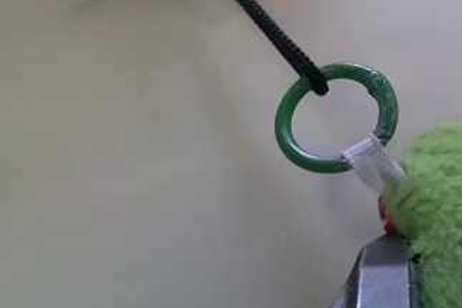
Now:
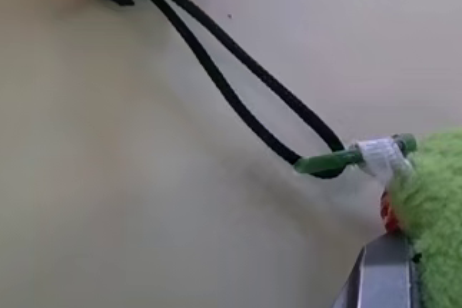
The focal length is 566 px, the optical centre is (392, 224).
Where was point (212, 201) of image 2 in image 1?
[231, 273]
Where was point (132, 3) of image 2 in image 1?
moved
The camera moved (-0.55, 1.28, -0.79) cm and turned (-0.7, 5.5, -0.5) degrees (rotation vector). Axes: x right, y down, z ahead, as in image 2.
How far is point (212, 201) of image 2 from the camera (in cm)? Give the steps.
In image 1: (231, 273)
Lens distortion: small
Without the rotation = (231, 273) rotated by (0.7, -5.5, 0.5) degrees = (170, 266)
Parallax in y = 266 - 201 = 65 px
Pixels from centre = 266 - 224 = 42 px
Depth = (focal length × move down - pixels from centre × move ahead) / parallax = (566 × 1.28 - 42 × (-0.79)) / 65 = (724.48 - (-33.18)) / 65 = 757.66 / 65 = 11.7 cm
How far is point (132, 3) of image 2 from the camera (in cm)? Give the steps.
In image 1: it moved, so can't triangulate
Depth by eye ≈ 12.6 cm
